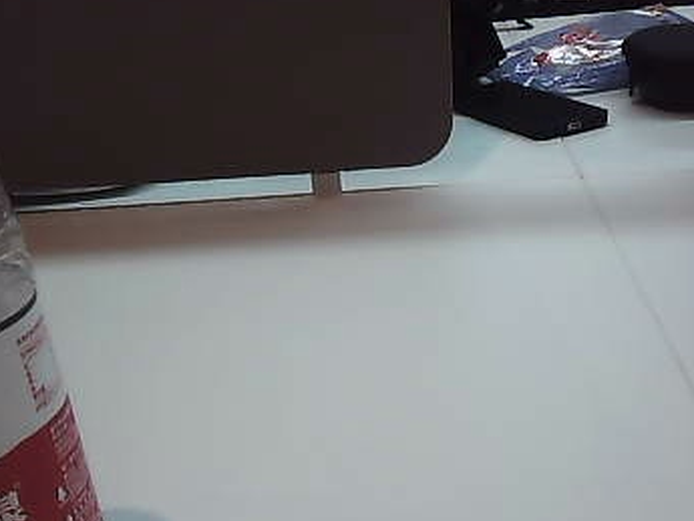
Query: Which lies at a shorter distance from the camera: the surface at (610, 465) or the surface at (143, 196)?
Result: the surface at (610, 465)
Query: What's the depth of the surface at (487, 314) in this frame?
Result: 51.5 cm
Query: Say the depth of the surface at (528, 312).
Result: 51.3 cm
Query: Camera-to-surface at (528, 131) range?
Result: 82.4 cm
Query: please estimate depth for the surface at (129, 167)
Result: 72.2 cm
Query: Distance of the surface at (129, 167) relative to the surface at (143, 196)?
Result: 5.2 cm
